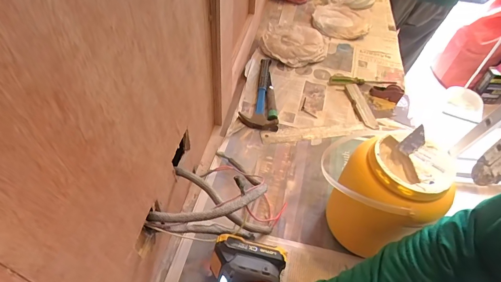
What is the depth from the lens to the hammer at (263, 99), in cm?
83.9
